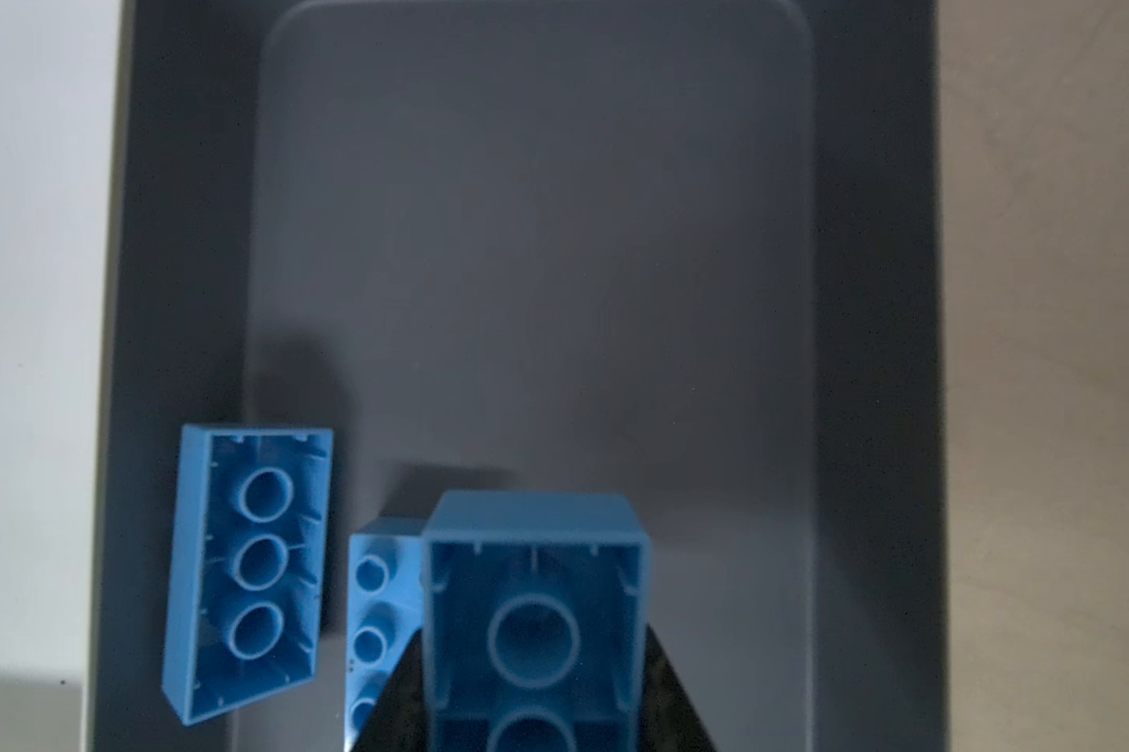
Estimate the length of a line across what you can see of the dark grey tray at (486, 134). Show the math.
Actual size ~ 18.5 cm
Edge pixels: (110, 377), (938, 377)
Apparent size = 938 - 110 = 828 px
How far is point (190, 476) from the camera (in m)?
0.128
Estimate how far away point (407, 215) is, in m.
0.160
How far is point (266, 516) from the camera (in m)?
0.133
